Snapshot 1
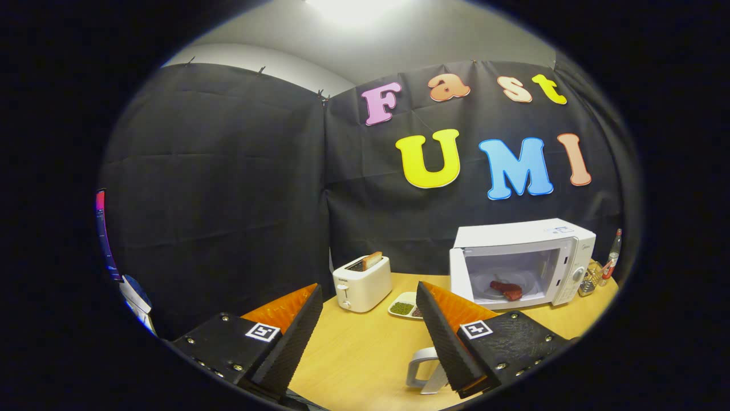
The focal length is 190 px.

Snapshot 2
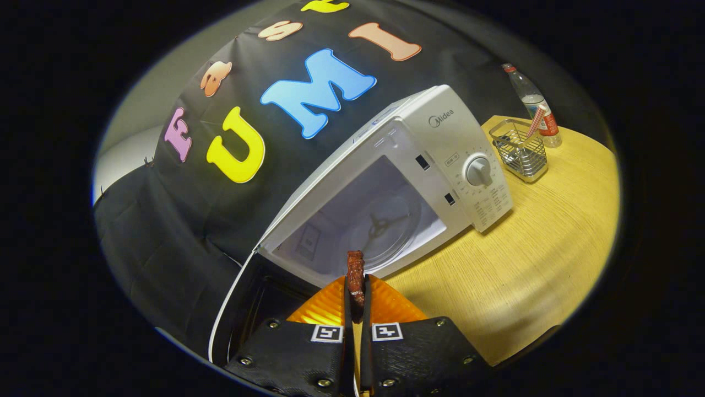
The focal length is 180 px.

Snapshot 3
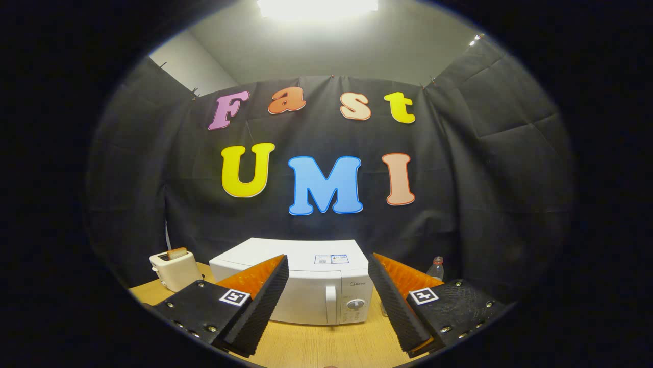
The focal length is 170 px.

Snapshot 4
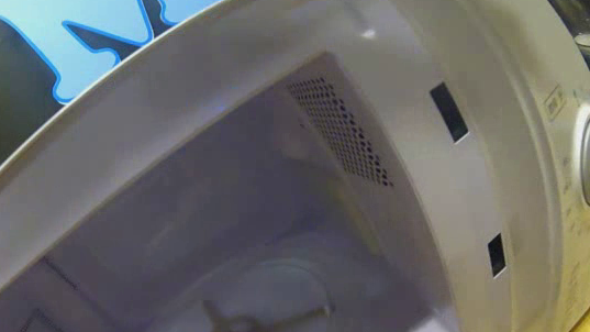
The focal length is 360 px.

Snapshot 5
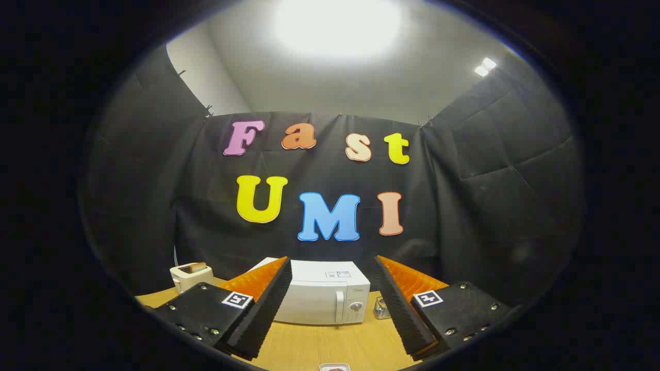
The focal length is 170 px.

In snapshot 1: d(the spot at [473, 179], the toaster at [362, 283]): 66.0 cm
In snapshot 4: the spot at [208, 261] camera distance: 32.4 cm
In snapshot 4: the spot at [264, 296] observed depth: 27.3 cm
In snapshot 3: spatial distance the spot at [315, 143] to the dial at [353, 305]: 76.5 cm
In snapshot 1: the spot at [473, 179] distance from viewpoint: 72.2 cm
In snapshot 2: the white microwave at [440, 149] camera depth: 16.6 cm
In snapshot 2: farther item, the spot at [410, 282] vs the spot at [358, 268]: The spot at [410, 282]
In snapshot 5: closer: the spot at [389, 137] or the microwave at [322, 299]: The microwave at [322, 299]
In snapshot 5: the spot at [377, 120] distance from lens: 118.8 cm
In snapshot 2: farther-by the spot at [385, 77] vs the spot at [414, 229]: 15.3 cm
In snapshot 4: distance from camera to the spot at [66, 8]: 42.9 cm
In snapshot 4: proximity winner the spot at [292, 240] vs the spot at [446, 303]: The spot at [446, 303]
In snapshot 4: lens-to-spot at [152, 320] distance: 30.1 cm
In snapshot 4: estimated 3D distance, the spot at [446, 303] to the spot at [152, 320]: 28.1 cm
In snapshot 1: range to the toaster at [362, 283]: 48.4 cm
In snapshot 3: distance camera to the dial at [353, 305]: 28.3 cm
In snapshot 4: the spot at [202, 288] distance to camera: 31.9 cm
